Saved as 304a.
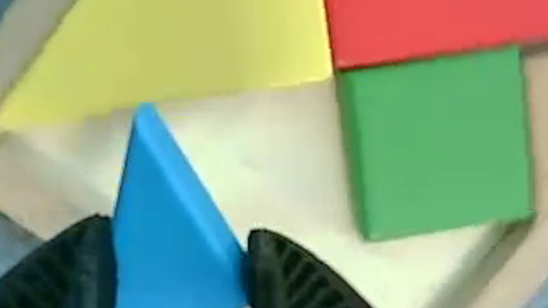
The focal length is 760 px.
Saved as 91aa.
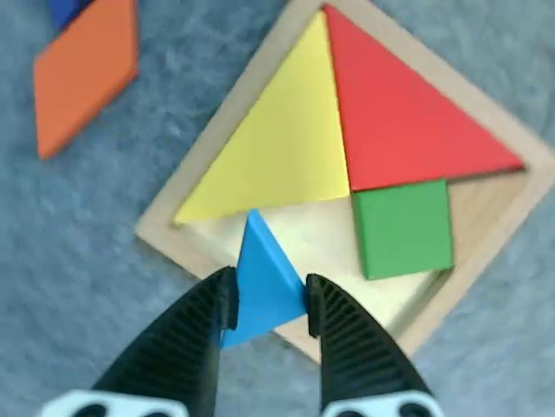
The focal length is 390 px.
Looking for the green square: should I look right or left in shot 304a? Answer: right
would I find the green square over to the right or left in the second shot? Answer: right
